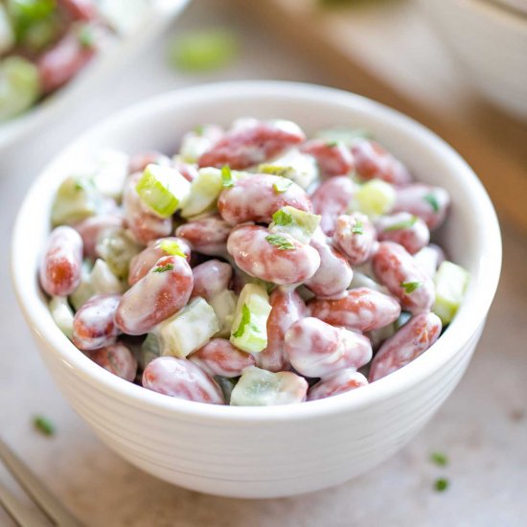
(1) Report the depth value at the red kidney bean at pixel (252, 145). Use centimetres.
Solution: 26.0
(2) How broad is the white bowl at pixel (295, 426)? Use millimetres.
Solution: 89
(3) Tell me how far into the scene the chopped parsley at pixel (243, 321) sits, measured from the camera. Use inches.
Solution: 9.0
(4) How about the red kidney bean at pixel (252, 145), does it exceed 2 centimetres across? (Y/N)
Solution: N
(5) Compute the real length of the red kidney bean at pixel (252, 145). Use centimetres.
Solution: 2.3
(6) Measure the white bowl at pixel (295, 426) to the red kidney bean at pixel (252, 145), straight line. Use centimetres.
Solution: 7.0
